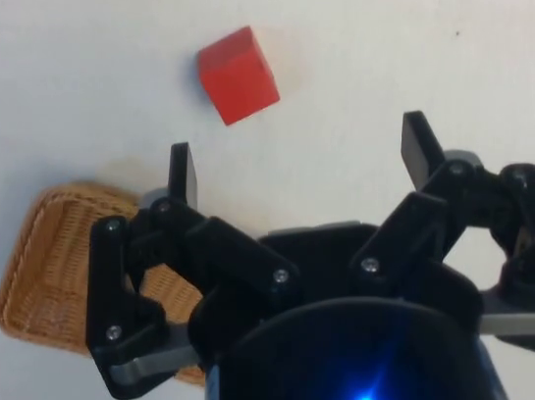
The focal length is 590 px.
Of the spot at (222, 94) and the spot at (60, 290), the spot at (60, 290) is lower.
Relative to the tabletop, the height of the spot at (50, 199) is 2.5 inches.
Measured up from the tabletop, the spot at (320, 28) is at 0.0 inches.
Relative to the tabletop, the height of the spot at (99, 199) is 2.5 inches.
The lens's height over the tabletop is 19.0 inches.
